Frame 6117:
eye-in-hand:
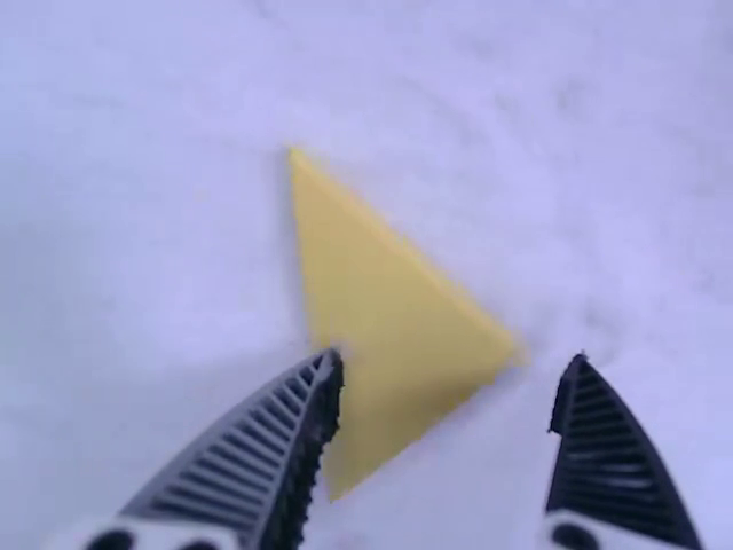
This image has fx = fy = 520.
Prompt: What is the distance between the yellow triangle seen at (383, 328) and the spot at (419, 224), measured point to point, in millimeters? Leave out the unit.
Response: 26

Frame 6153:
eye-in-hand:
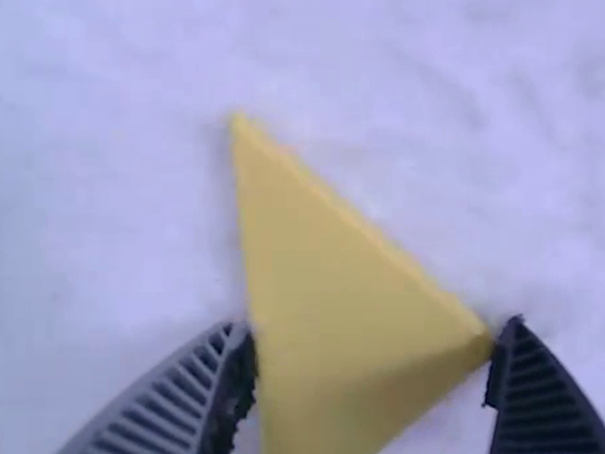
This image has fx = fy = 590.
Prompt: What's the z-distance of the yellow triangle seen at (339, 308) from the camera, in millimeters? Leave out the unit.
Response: 114

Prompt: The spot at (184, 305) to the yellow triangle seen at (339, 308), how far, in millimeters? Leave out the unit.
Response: 35

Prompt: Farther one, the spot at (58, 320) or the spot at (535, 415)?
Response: spot at (58, 320)

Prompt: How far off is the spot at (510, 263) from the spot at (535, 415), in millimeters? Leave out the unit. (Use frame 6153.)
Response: 34

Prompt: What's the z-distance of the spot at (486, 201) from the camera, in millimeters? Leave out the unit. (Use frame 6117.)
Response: 120

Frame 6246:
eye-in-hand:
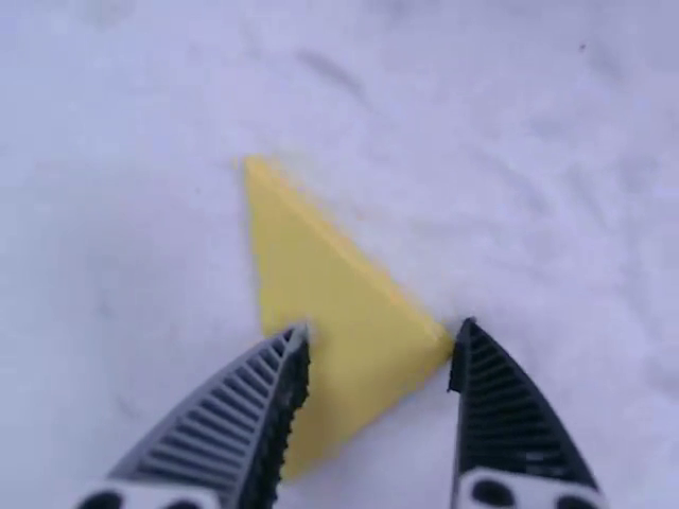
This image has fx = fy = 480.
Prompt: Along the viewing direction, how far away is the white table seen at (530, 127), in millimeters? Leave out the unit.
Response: 106

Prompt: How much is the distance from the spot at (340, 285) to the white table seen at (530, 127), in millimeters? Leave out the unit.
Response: 56

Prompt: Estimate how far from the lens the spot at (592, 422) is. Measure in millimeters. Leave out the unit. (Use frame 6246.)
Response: 128

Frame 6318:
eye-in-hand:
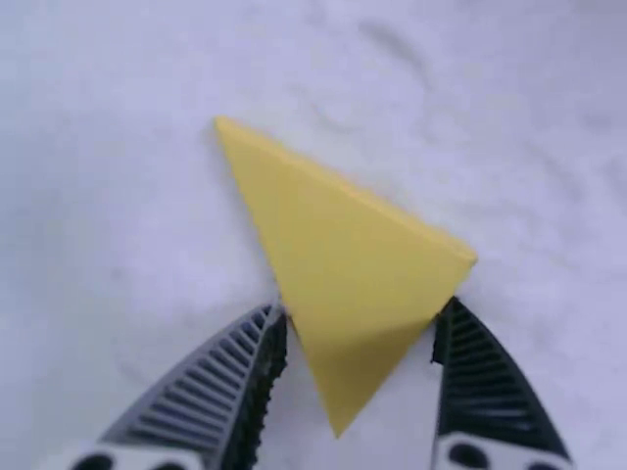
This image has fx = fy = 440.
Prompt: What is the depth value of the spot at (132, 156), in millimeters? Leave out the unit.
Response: 112

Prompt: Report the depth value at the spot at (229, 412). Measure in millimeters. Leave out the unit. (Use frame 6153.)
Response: 103

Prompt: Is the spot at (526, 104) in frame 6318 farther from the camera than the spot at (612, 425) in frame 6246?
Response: no

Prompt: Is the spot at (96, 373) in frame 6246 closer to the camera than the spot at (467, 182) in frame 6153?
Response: no

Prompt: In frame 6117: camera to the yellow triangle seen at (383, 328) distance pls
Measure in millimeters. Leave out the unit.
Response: 120

